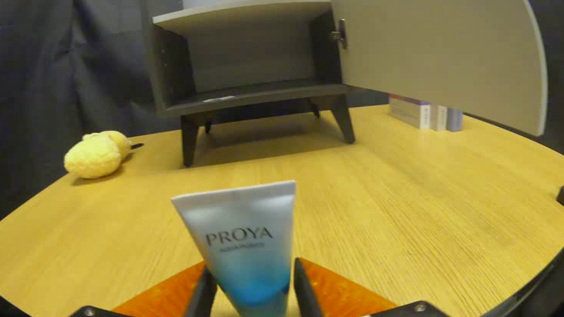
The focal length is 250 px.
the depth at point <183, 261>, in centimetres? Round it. 22
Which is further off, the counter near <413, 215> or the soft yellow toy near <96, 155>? soft yellow toy
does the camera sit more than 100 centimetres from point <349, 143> No
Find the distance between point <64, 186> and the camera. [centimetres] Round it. 41
